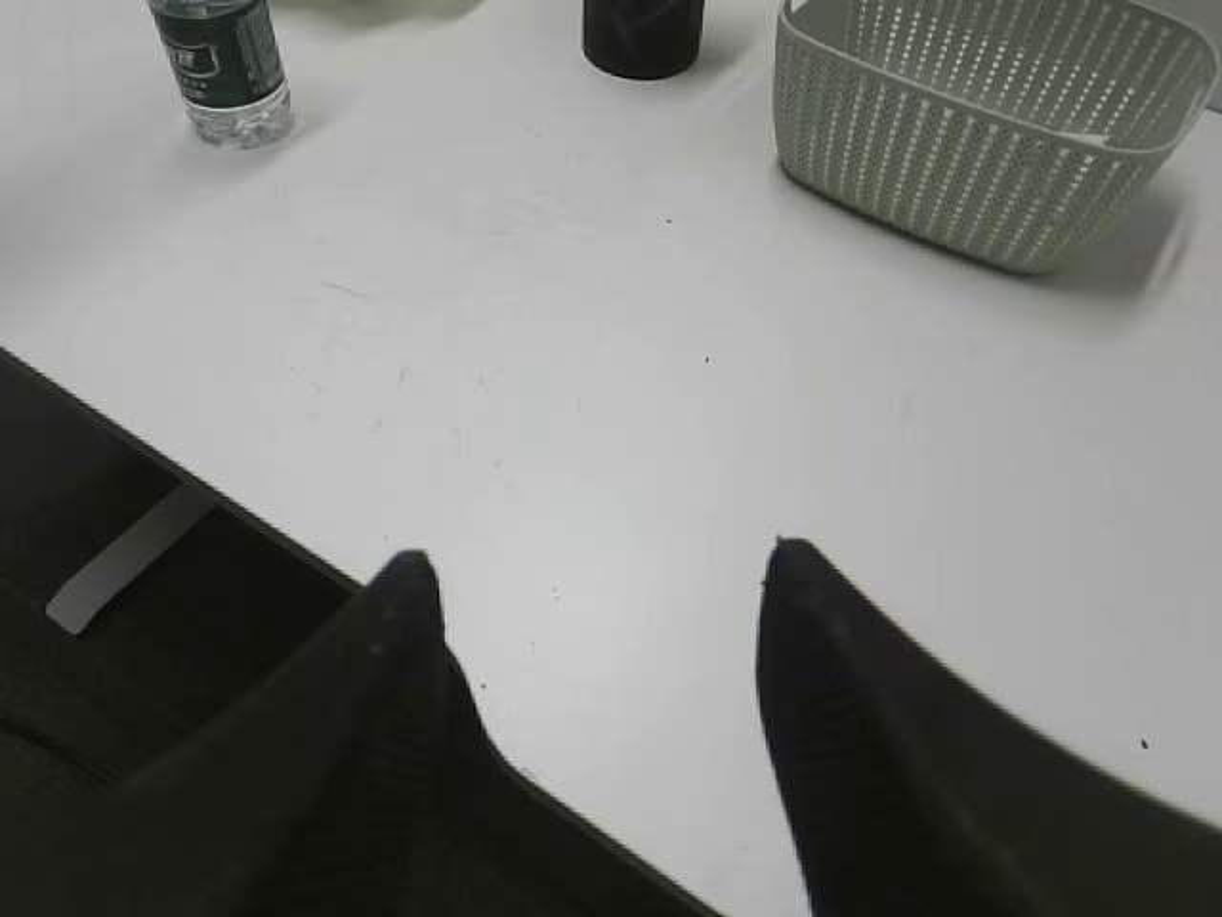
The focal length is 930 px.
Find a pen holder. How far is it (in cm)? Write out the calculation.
Location: (642, 37)
Opposite edges: (583, 40), (699, 40)
Apparent span = 699 - 583 = 116 px
Physical span ~ 7.4 cm
Distance = focal length * physical span / apparent span = 930 * 7.4 / 116 = 59.3 cm
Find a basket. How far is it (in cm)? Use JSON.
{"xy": [972, 125], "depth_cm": 43.4}
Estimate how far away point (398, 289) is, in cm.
47.0
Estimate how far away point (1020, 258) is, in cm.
47.8
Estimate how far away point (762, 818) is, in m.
0.317
